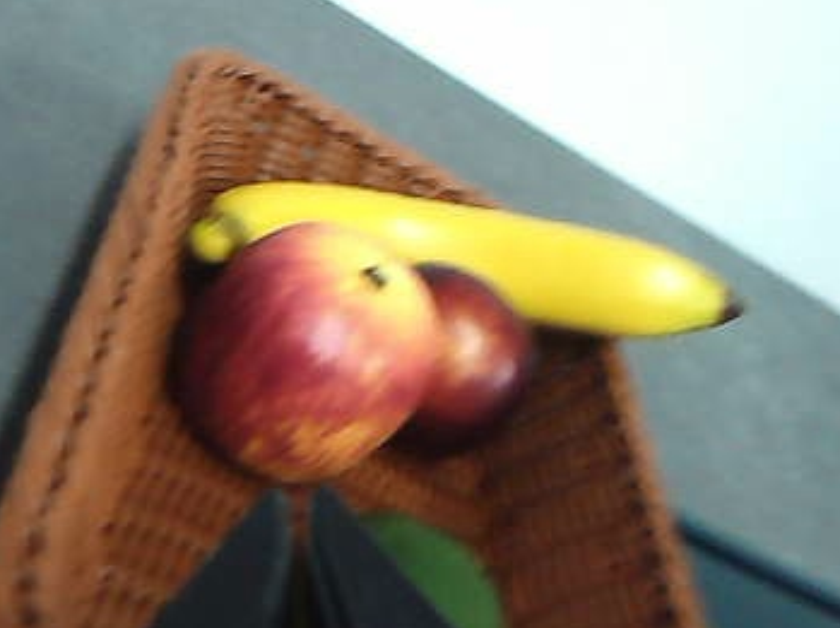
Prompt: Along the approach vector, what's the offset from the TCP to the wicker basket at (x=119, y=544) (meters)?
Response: around 0.13 m

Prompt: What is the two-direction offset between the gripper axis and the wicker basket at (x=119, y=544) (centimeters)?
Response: 5 cm to the left, 10 cm down

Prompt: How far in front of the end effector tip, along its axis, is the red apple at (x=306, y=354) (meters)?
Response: around 0.16 m

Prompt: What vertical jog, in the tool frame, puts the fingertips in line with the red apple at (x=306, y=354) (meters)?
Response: 0.06 m down

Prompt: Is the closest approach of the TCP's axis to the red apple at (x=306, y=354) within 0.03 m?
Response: no

